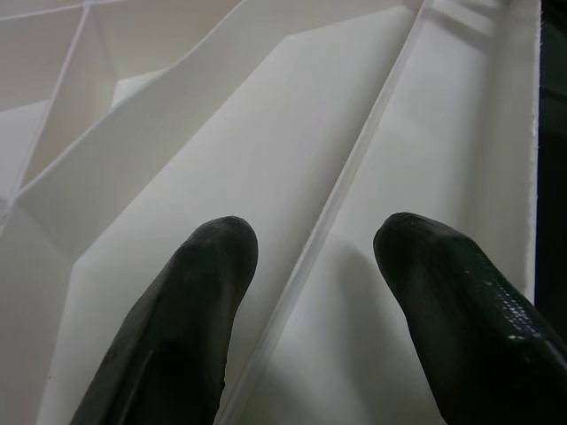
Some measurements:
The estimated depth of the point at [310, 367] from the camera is 10 cm.
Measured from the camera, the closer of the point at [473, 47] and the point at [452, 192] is the point at [452, 192].
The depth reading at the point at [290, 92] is 19 cm.
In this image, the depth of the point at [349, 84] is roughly 19 cm.
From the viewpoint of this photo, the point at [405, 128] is 17 cm away.
